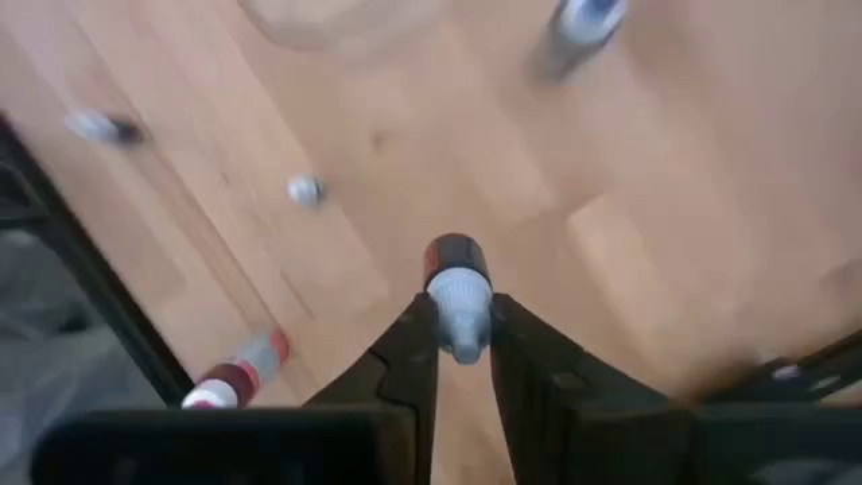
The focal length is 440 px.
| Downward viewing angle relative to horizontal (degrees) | 81° |
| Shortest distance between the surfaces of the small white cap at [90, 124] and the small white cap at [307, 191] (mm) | 127mm |
